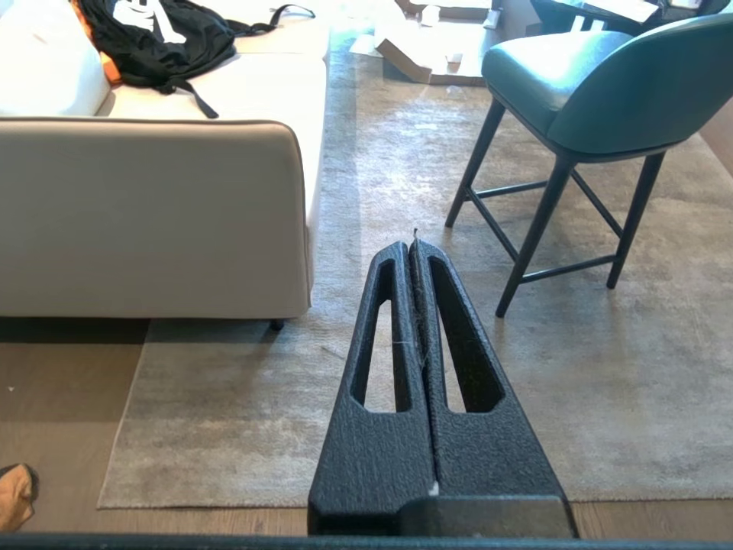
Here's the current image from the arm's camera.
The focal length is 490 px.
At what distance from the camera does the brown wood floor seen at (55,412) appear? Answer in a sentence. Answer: In camera coordinates, the brown wood floor seen at (55,412) has a depth of 45.8 inches.
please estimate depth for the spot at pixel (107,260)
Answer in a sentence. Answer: Looking through the camera, the spot at pixel (107,260) is about 39.3 inches away.
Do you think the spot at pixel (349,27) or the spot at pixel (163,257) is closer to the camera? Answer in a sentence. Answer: Of the spot at pixel (349,27) and the spot at pixel (163,257), the lower depth value goes to the spot at pixel (163,257).
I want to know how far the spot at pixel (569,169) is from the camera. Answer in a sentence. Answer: The camera sees the spot at pixel (569,169) at a depth of 42.1 inches.
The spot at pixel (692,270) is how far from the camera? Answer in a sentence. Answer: The camera depth at the spot at pixel (692,270) is 60.0 inches.
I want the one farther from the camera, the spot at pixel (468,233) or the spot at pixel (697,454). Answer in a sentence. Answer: Comparing the spot at pixel (468,233) with the spot at pixel (697,454), the object at greater depth is the spot at pixel (468,233).
